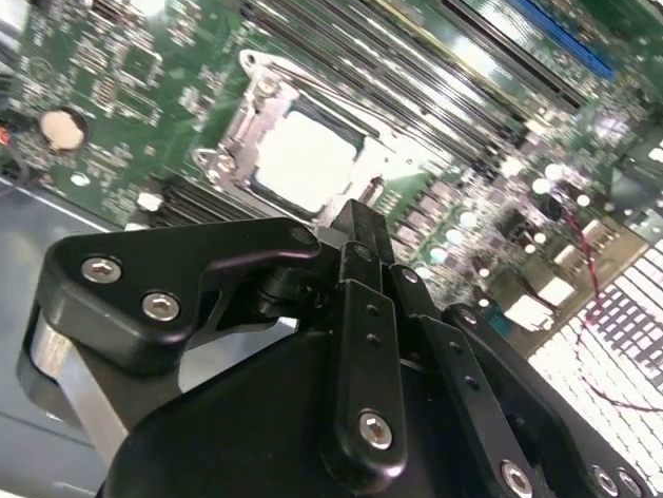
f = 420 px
Between the cpu at pixel (304, 158) and the surface at (626, 412), what's the distance (centimetres)? Use a full sentence.
The straight-line distance between the cpu at pixel (304, 158) and the surface at (626, 412) is 18.9 cm.
Distance of the surface at (538, 287) relative to the surface at (317, 189) (centimetres)? Use a full sentence.
The surface at (317, 189) and the surface at (538, 287) sit about 13.6 cm from each other.
What's the distance between the surface at (162, 51) and the surface at (34, 377) (centimetres)? Use a full sentence.
The straight-line distance between the surface at (162, 51) and the surface at (34, 377) is 17.4 cm.
